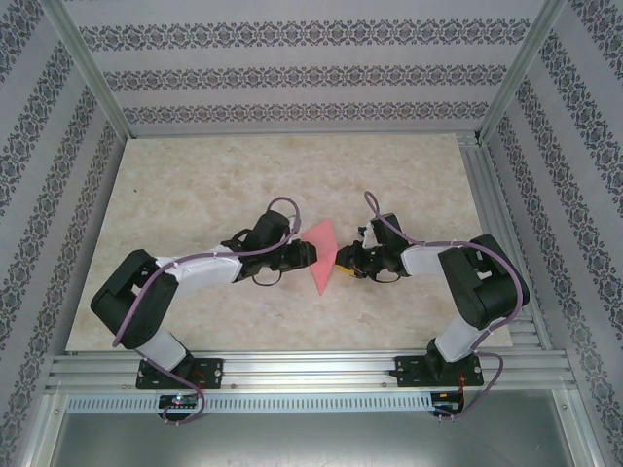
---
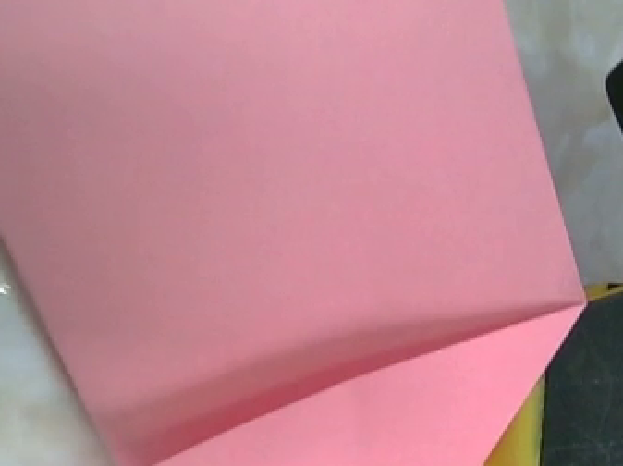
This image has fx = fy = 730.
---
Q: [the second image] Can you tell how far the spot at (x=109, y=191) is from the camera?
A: 13.2 cm
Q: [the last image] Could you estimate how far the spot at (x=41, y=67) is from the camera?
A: 12.9 cm
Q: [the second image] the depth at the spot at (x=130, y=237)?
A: 13.2 cm
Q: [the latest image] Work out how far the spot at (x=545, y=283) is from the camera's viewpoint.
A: 13.9 cm
